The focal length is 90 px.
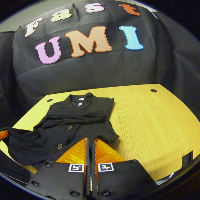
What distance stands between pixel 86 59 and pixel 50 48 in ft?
1.245

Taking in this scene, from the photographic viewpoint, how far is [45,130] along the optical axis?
35.2 cm

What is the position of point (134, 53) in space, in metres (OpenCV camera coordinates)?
(0.308, -0.460, 0.661)

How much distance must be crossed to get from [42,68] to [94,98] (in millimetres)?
644

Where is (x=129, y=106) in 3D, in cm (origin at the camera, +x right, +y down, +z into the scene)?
(16.9, 3.8, 50.0)

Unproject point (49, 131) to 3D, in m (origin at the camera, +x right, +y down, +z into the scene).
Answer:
(-0.224, 0.157, 0.346)

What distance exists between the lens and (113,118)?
424 millimetres

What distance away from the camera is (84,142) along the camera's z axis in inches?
4.82

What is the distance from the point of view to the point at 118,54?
681mm

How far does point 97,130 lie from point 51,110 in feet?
1.143

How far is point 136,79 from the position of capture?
77.8 centimetres

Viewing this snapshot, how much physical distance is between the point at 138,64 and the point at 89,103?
1.913 feet

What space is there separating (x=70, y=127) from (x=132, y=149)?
0.874 ft

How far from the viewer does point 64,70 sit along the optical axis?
762 mm

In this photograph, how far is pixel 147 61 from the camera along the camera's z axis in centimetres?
68.1

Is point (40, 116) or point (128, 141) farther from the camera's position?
point (40, 116)

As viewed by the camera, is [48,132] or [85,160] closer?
[85,160]

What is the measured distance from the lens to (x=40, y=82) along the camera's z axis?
2.655 ft

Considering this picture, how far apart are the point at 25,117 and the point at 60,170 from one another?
0.676 metres

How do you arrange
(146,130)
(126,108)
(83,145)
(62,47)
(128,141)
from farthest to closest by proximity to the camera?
(62,47) → (126,108) → (146,130) → (128,141) → (83,145)

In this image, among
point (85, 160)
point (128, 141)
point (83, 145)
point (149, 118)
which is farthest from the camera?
point (149, 118)

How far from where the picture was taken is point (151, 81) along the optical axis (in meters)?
0.776

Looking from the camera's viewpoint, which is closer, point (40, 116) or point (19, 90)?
point (40, 116)
